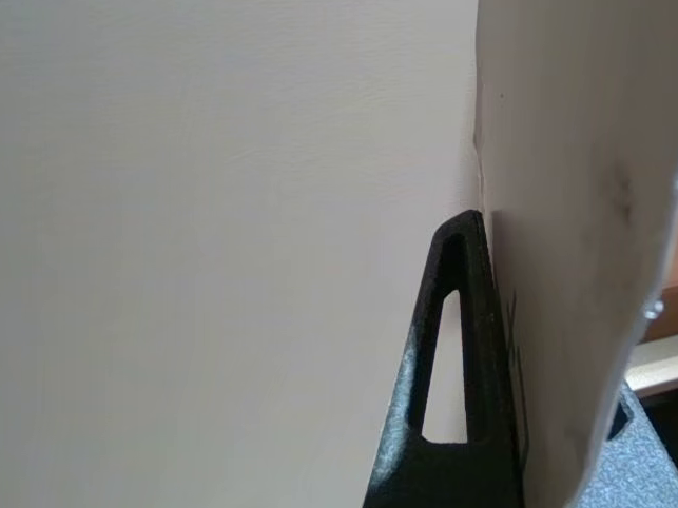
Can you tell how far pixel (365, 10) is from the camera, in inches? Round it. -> 11 inches
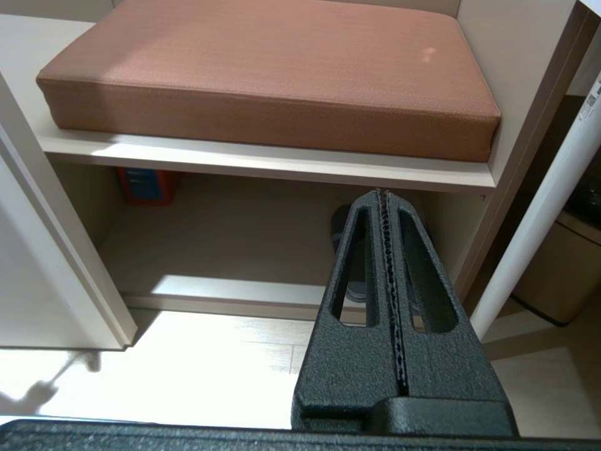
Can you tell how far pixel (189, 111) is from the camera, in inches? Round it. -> 24 inches
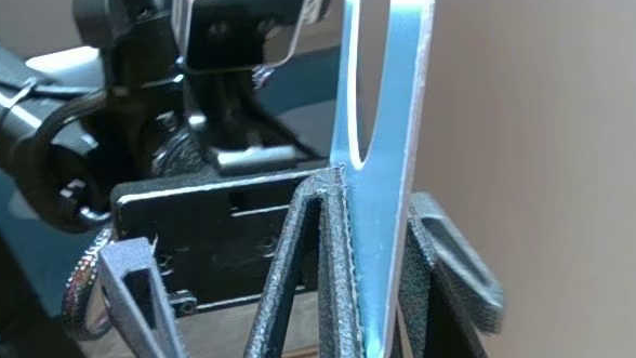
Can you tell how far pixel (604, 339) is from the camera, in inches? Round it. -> 20 inches
